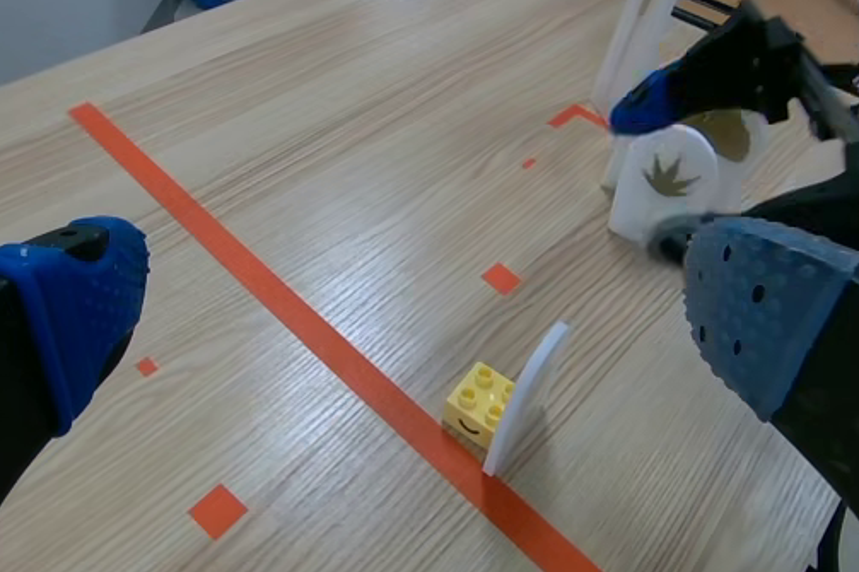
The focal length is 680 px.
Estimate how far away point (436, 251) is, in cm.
43.9
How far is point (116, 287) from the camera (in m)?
0.103
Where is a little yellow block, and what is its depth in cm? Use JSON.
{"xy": [479, 402], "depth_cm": 33.9}
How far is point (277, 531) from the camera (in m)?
0.308
